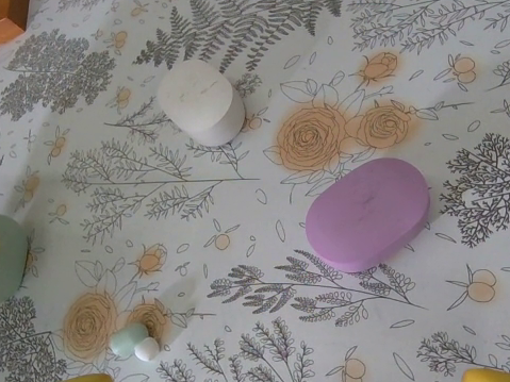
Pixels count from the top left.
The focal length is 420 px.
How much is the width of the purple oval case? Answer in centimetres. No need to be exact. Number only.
4
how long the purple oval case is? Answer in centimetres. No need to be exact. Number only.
6
